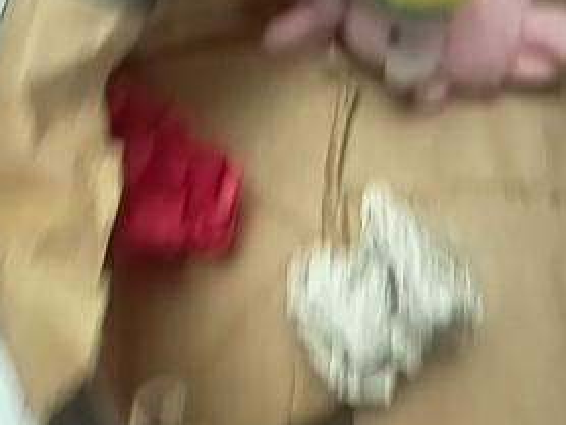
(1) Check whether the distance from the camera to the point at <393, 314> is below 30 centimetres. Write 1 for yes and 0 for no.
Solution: 1
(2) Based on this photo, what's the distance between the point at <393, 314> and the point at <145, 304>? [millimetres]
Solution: Roughly 101 millimetres in a straight line.
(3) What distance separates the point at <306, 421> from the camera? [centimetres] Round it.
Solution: I'd estimate 23 centimetres.
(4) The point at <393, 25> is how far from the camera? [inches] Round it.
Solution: The point at <393, 25> sits about 9 inches away.
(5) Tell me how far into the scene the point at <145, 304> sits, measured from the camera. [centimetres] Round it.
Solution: About 25 centimetres.
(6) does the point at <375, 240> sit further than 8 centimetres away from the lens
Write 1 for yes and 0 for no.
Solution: 1
